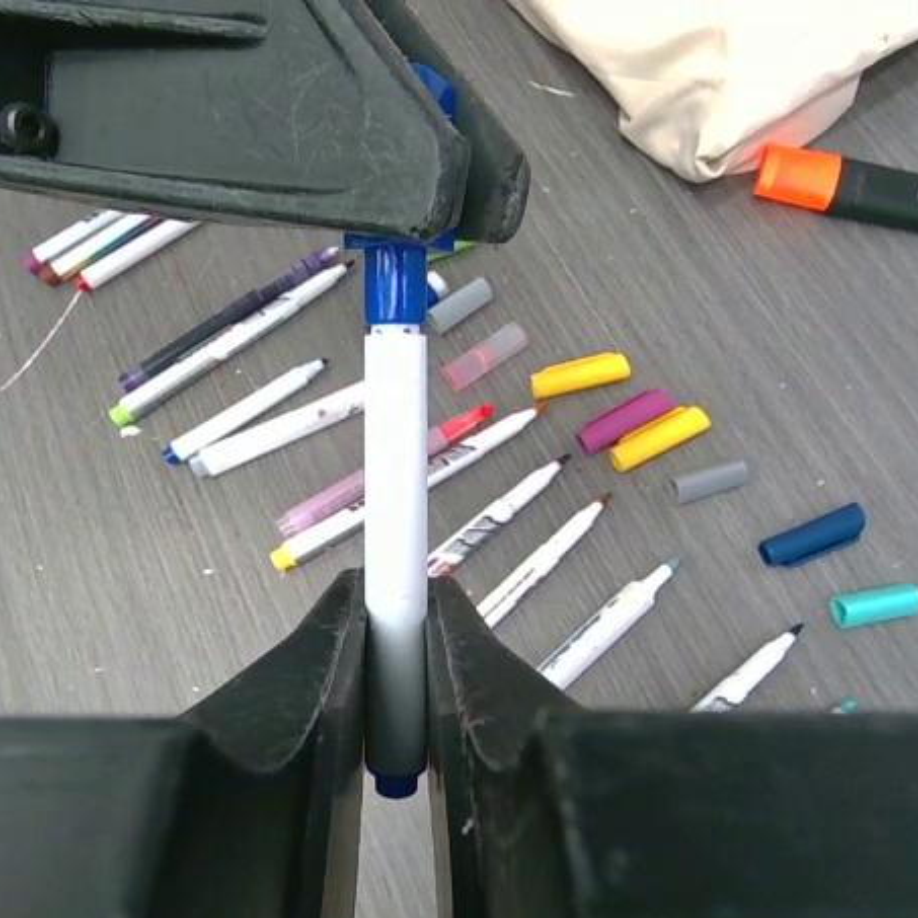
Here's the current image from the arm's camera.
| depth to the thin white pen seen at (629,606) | 0.31 m |
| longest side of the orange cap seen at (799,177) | 0.03 m |
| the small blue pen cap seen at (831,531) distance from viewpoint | 0.31 m |
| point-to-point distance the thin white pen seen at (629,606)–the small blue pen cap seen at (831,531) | 0.09 m |
